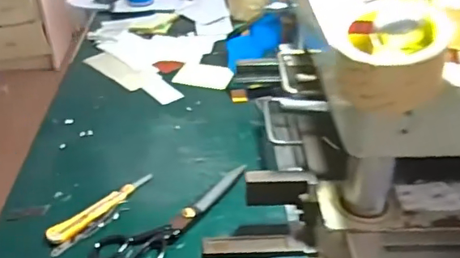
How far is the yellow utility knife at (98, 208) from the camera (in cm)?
66.8
